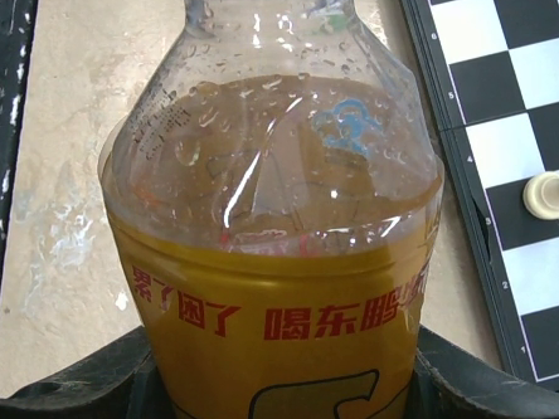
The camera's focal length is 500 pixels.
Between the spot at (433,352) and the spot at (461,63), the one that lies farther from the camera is the spot at (461,63).
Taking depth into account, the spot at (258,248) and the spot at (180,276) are 1.2 centimeters apart.
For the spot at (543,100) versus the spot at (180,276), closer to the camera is the spot at (180,276).
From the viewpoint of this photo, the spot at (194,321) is 7.1 centimeters away.
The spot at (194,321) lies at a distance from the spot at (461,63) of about 25.5 centimeters.
